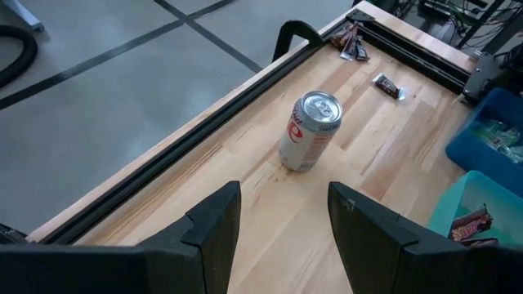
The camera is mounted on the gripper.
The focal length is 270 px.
1. Width across the silver drink can, please. Tell me briefly.
My estimate is 61 mm.
